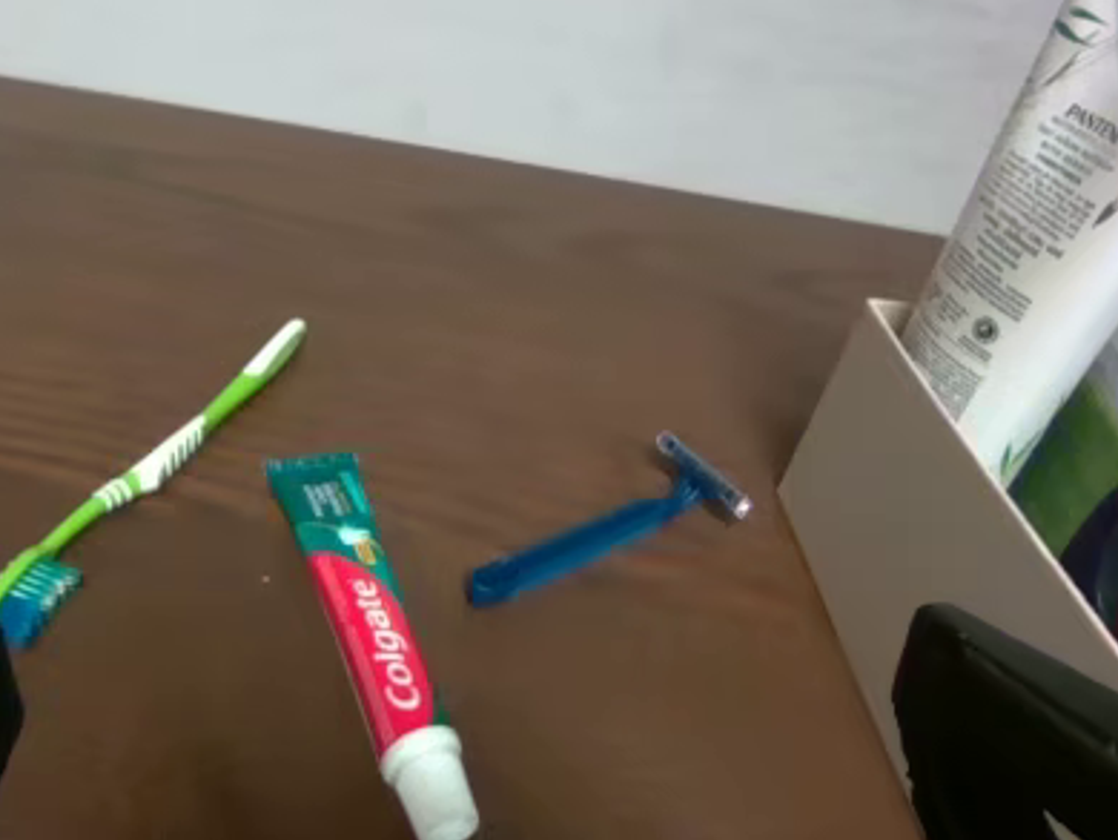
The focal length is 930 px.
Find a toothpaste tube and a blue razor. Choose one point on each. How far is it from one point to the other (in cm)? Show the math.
Toothpaste tube: at (316, 483), depth ≈ 32.4 cm
Blue razor: at (577, 546), depth ≈ 32.4 cm
Gap in the image plane ≈ 9.3 cm
Depth gap = 32.4 - 32.4 = 0.0 cm
Total distance = √(gap in the image plane² + depth gap²) = √(9.3² + 0.0²) = 9.3 cm
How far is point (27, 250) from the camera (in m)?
0.444
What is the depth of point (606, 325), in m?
0.459
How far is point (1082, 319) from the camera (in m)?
0.259
